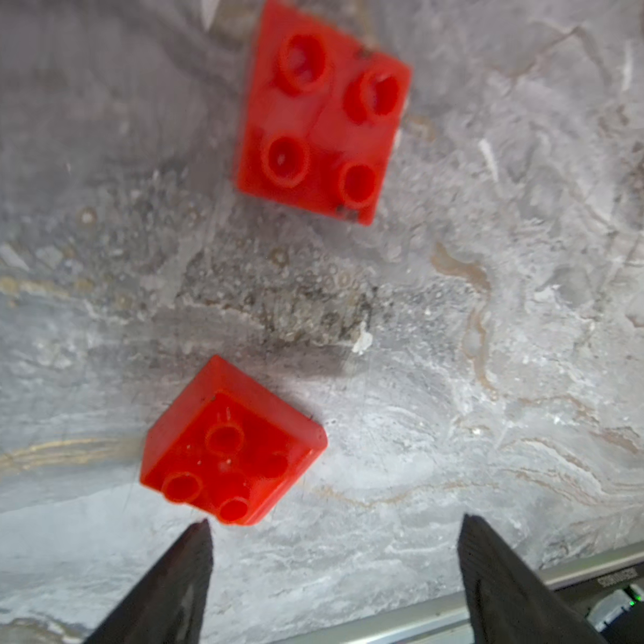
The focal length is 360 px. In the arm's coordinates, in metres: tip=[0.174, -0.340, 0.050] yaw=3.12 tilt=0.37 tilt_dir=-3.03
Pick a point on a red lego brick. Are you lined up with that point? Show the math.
Red lego brick: at (233, 446)
Spot straight below the gripper: (312, 474)
Offset right in the image: about -0.021 m
Offset up in the image: about 0.021 m
Image right, in the arm's axes = (cos(yaw), sin(yaw)) = (cos(3.12), sin(3.12)) = (-1.000, 0.022)
Image up, in the arm's axes = (-sin(yaw), cos(yaw)) = (-0.022, -1.000)
Move = offset right * image right + offset up * image up = -0.021 * (-1.000, 0.022) + 0.021 * (-0.022, -1.000) = (0.021, -0.021) m
Goal = tip + move = (0.174, -0.340) + (0.021, -0.021) = (0.195, -0.361) m
Distance to move = sqrt(0.021^2 + (-0.021)^2) = 0.030 m
Lined up (within 0.02 m)? 0.030 >= 0.02, so no
